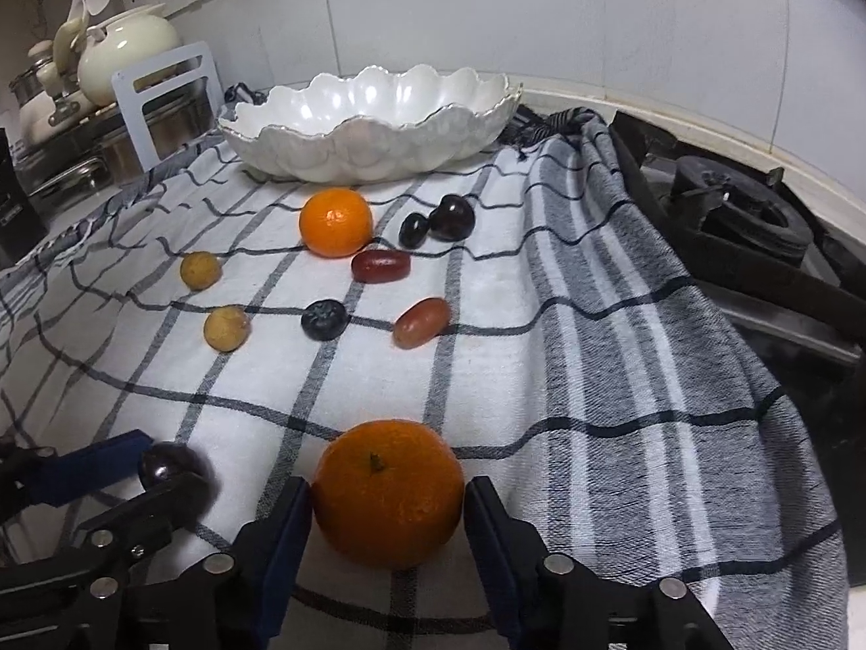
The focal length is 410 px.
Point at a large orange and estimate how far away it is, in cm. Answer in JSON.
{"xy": [388, 493], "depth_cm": 10.3}
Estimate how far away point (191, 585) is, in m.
0.067
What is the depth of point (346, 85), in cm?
39.6
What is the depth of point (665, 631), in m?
0.050
